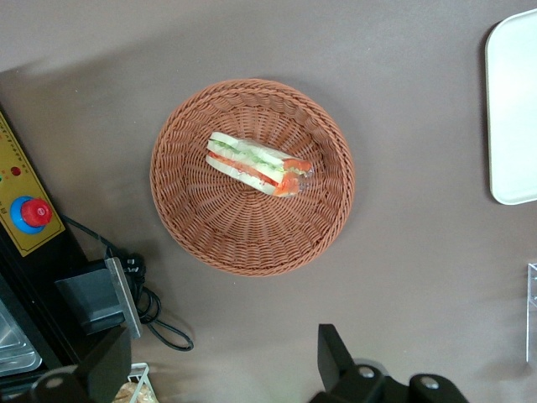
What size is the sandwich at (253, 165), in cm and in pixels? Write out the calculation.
Physical size ≈ 15.3 cm
Edge pixels: (207, 148), (304, 184)
Size in pixels = √((304 - 207)² + (184 - 148)²) = 103 px
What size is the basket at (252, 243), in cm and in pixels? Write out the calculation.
Physical size ≈ 28.9 cm
Edge pixels: (196, 94), (308, 262)
Size in pixels = √((308 - 196)² + (262 - 94)²) = 202 px
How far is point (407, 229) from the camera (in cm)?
53.1
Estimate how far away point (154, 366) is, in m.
0.659
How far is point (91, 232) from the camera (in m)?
0.532
